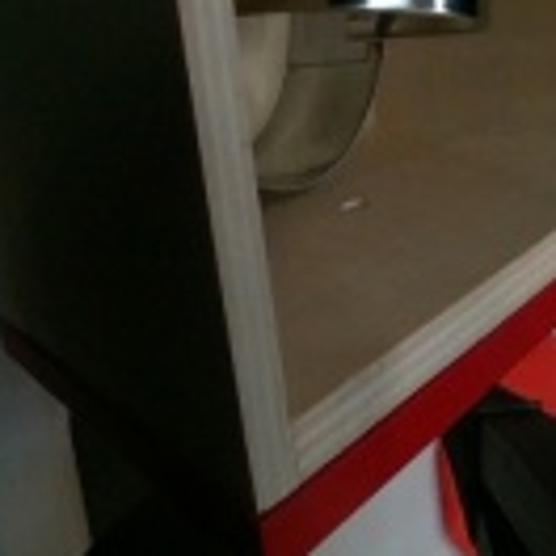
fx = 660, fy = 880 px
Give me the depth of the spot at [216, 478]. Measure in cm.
8.2 centimetres
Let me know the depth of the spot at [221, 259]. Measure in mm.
71 millimetres
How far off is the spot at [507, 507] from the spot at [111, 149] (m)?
0.071 metres
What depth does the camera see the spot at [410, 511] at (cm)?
23.7 centimetres
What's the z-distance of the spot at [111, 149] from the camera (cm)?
8.5 centimetres
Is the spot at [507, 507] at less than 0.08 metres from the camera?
nope
